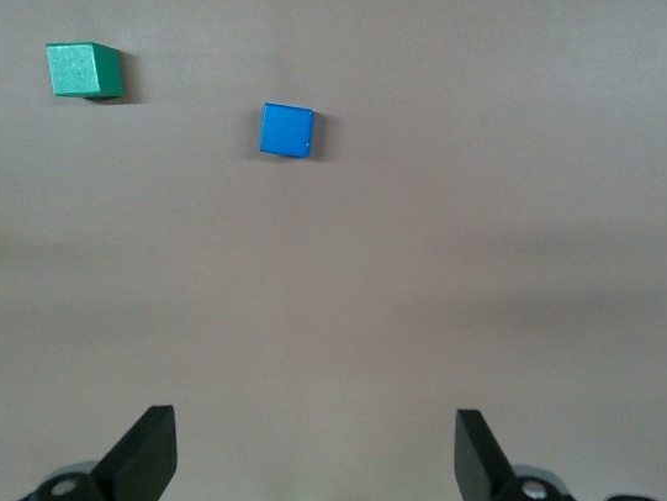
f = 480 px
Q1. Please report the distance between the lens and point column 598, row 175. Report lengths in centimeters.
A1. Close to 53.9 cm.

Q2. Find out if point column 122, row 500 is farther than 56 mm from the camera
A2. yes

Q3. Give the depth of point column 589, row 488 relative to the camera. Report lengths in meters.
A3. 0.647 m.

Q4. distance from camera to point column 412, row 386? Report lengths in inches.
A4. Depth: 24.3 in.

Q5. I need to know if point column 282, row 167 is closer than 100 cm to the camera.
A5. yes

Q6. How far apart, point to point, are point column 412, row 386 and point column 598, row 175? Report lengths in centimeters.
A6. The distance is about 34.3 cm.

